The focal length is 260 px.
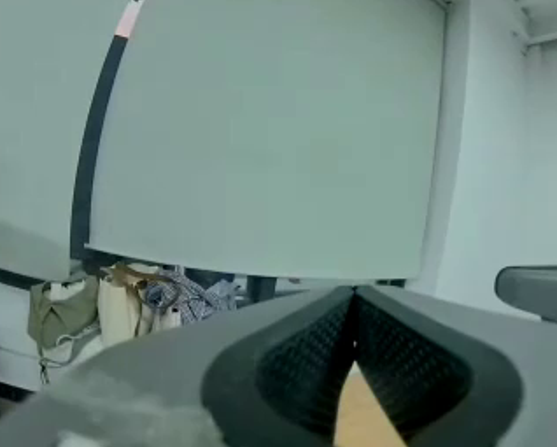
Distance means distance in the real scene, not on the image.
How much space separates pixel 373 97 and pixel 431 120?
440mm

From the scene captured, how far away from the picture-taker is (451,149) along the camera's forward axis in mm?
1228

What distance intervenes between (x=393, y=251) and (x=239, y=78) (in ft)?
3.92

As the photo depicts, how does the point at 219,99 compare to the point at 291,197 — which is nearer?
the point at 219,99

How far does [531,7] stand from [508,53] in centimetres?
50.7

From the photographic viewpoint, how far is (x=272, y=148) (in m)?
1.10

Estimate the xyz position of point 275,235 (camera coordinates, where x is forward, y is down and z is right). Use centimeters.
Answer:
(121.9, 5.5, -1.2)

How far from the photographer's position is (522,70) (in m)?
1.26

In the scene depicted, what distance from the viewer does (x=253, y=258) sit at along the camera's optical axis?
122.5 cm

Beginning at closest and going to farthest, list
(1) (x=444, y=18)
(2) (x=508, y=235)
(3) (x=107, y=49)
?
(3) (x=107, y=49)
(1) (x=444, y=18)
(2) (x=508, y=235)

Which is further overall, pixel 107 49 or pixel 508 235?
pixel 508 235

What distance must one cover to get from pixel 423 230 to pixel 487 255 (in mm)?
579

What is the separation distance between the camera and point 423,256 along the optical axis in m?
1.43

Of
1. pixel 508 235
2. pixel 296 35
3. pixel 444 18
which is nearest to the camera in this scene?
pixel 296 35

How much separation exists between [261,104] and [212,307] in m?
0.81

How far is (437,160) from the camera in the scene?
1316mm

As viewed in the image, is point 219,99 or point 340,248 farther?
point 340,248

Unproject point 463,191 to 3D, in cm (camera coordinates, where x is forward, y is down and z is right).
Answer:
(125.7, -13.1, 103.3)

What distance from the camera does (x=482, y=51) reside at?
108.2cm

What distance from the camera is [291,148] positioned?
3.675ft

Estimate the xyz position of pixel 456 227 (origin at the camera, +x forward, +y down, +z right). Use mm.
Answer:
(1295, 67, 986)

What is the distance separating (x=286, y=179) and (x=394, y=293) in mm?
1076

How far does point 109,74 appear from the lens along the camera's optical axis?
0.86 meters
